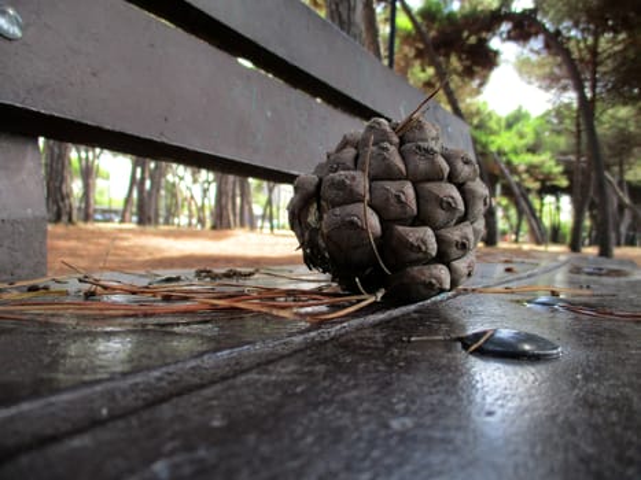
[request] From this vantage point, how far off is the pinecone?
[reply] The depth is 29.4 centimeters.
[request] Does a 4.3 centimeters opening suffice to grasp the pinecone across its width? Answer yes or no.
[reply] no
